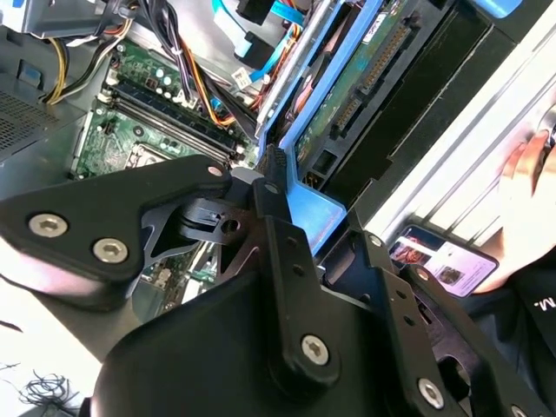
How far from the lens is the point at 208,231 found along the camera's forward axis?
0.356 ft

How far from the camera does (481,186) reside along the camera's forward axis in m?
0.428

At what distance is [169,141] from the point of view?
1.251 ft

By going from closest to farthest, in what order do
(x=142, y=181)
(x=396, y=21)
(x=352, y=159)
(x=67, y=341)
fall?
1. (x=67, y=341)
2. (x=142, y=181)
3. (x=396, y=21)
4. (x=352, y=159)

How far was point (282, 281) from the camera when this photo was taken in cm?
7.5

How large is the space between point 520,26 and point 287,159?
15.4cm

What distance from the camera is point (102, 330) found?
0.063 metres

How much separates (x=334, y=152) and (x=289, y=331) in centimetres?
8.9

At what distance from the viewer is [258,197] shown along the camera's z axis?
111mm

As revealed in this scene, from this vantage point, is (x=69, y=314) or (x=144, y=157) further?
(x=144, y=157)

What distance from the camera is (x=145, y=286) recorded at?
428 millimetres

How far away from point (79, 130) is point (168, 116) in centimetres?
10.9

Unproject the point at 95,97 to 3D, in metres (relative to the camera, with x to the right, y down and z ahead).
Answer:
(-0.196, -0.117, 0.368)

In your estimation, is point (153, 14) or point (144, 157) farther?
point (144, 157)

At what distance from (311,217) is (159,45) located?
29.4 cm

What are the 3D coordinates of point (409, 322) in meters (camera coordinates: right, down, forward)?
(0.033, 0.029, 0.086)

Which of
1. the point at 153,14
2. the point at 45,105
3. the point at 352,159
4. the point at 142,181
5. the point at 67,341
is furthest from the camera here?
the point at 45,105

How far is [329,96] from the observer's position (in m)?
0.143

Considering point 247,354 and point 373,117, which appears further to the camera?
point 373,117

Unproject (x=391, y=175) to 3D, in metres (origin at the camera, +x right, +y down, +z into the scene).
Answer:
(0.077, -0.021, 0.230)

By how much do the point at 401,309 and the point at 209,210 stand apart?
0.061 m

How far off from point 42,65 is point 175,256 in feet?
0.861

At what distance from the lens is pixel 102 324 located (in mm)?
64
